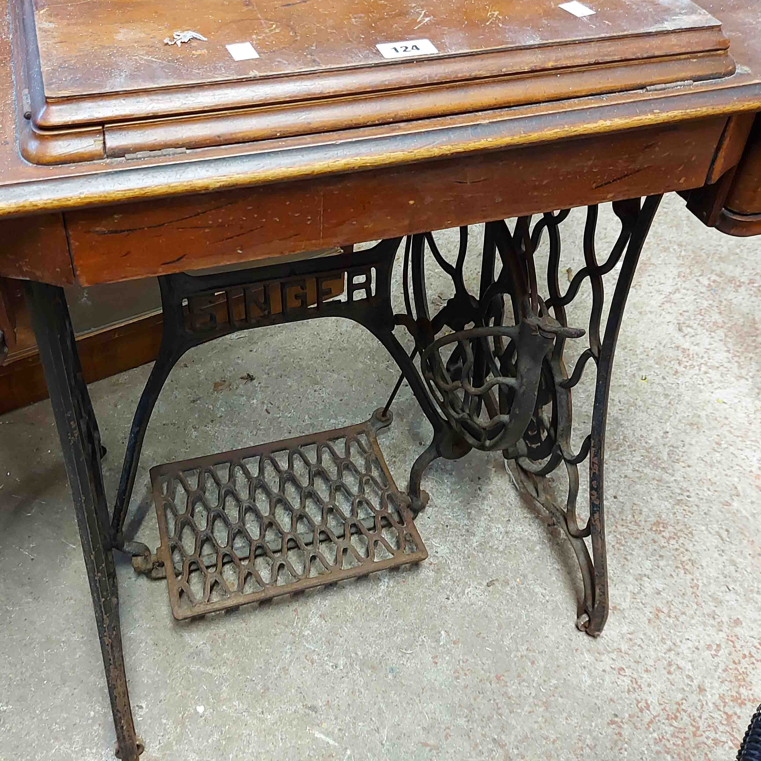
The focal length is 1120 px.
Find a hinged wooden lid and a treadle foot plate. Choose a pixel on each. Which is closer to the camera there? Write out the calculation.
Hinged wooden lid: pixel (331, 16), depth: about 83.0 cm
Treadle foot plate: pixel (280, 520), depth: about 129.9 cm
Comparison: 83.0 < 129.9
Closer: hinged wooden lid
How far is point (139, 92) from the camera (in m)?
0.75
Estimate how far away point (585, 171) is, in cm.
83.7
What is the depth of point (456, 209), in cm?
83.2
